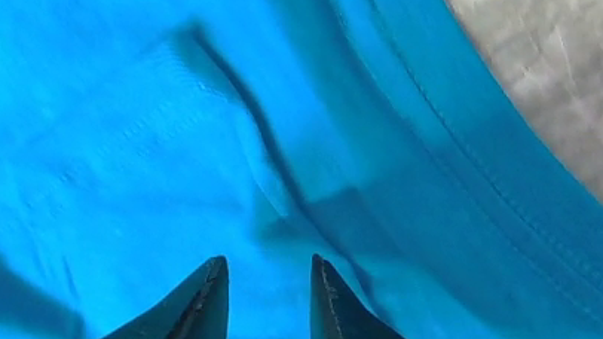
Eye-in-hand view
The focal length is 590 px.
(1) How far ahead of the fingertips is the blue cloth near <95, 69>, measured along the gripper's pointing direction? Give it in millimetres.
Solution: It's 49 mm.
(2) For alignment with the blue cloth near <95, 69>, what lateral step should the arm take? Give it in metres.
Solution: For the blue cloth near <95, 69>: 0.048 m left.
